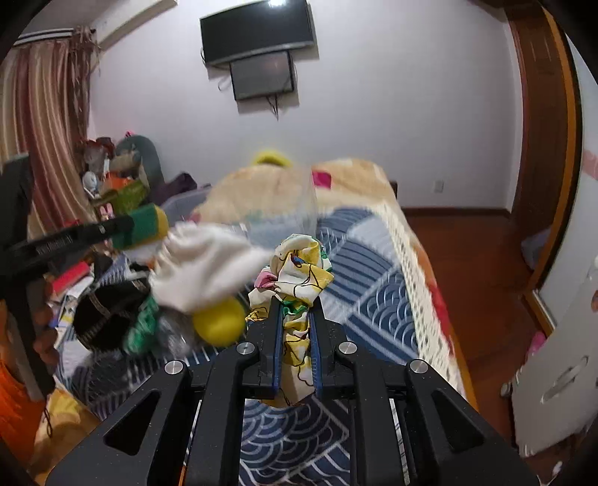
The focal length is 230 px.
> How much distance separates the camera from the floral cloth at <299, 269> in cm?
11.7 centimetres.
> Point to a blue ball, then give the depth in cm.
This image doesn't seem to have a blue ball in it.
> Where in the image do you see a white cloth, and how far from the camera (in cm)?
<202, 269>, 18.1 centimetres
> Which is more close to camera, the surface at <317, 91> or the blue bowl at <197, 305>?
I don't see the blue bowl anywhere in the frame.
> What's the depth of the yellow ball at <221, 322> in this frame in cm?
18.4 centimetres.
